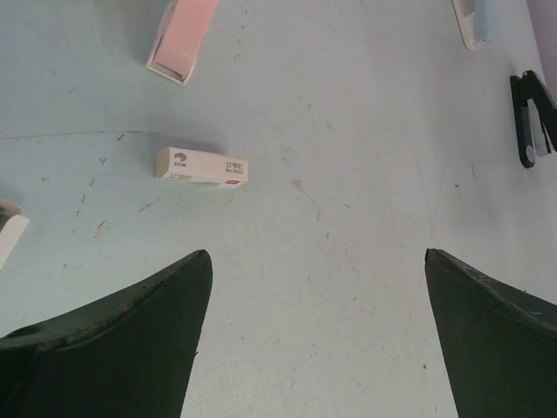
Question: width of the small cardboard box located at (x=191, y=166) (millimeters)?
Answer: About 20 millimeters across.

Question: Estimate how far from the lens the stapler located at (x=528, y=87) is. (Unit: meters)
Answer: 0.589 meters, roughly.

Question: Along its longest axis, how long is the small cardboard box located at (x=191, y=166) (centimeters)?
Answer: 5.9 centimeters end to end.

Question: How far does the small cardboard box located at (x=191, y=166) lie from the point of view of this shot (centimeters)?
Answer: Around 23.8 centimeters.

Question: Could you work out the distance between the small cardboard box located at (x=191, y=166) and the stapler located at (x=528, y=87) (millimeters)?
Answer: 562 millimeters

